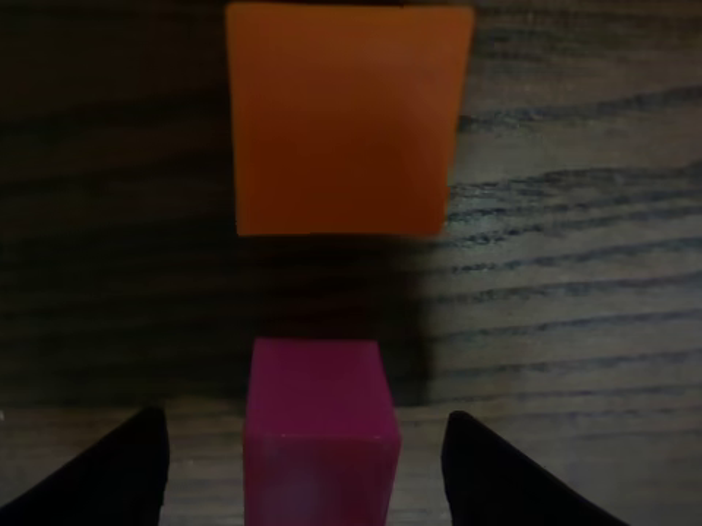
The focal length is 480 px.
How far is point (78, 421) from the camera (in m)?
0.108
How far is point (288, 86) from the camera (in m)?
0.053
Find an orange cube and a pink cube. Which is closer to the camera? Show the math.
Orange cube: pixel (341, 116), depth ≈ 5.5 cm
Pink cube: pixel (321, 424), depth ≈ 7.5 cm
Compare the depths: 5.5 < 7.5
Closer to the camera: orange cube
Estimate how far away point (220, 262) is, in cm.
9.0
